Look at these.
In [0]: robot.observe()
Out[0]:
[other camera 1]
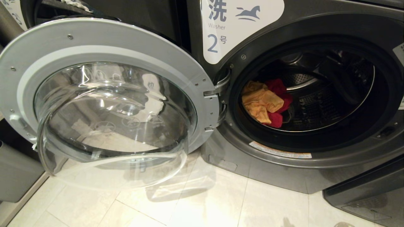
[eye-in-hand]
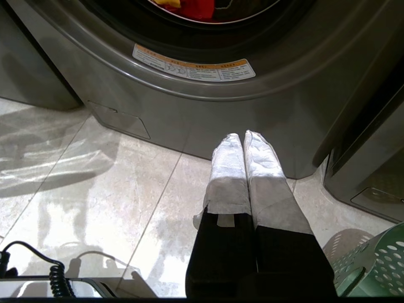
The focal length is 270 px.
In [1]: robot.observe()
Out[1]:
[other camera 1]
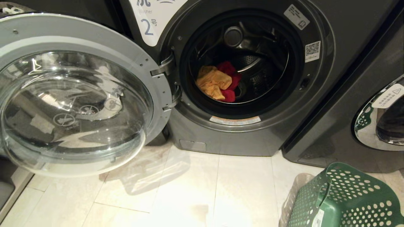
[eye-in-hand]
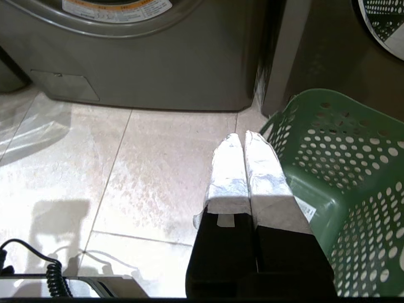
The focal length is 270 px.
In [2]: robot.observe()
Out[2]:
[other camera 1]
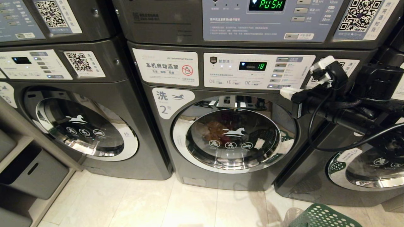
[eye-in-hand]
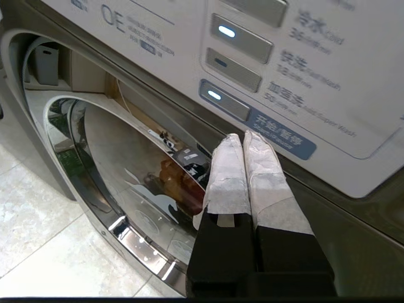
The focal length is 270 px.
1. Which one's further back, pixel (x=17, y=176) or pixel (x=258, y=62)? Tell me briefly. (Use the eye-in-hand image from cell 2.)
I think pixel (x=17, y=176).
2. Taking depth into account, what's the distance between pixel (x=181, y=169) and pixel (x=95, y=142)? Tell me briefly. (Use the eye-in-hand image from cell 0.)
Best guess: 11.2 inches.
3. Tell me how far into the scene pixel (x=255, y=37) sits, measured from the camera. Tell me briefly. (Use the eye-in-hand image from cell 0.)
Estimated at 16.4 inches.
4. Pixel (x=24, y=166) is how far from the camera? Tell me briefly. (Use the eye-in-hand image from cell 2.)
It's roughly 43.0 inches from the lens.
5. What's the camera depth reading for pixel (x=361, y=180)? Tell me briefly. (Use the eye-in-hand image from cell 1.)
The depth is 24.3 inches.
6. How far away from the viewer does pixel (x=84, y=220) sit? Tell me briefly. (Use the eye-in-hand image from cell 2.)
Approximately 38.8 inches.
